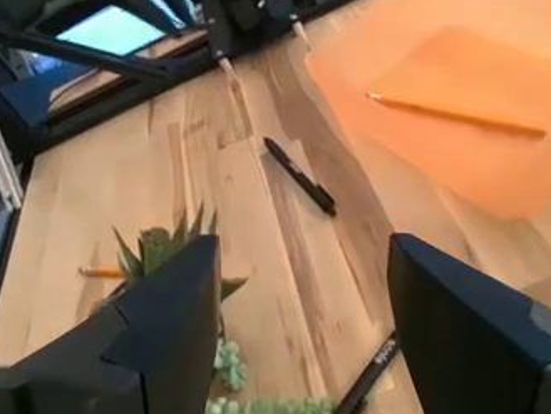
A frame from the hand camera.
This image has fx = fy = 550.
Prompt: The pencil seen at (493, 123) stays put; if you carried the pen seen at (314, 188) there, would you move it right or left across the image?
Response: right

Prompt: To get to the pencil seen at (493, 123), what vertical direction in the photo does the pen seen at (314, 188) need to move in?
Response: up

